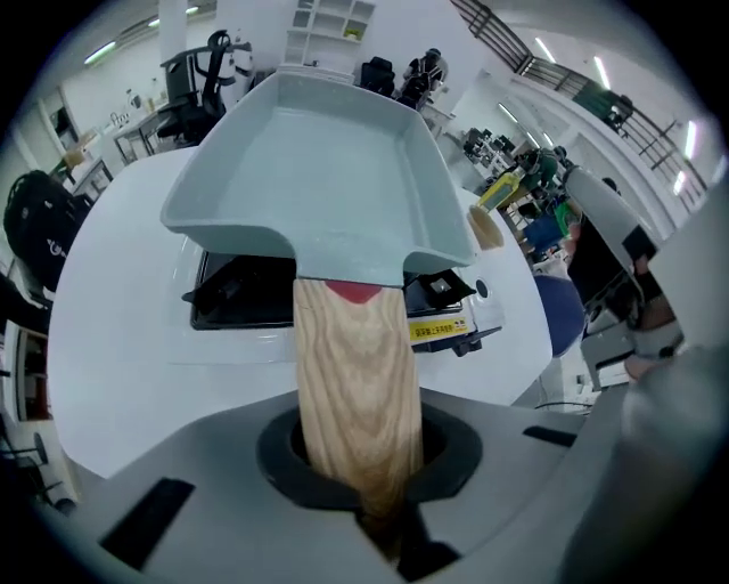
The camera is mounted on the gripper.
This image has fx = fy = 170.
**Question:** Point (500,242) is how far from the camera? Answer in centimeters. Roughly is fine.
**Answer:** 34

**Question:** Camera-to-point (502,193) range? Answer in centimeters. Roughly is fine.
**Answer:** 37

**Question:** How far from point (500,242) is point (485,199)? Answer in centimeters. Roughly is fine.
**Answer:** 19

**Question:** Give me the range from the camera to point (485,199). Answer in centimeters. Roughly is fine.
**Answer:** 42

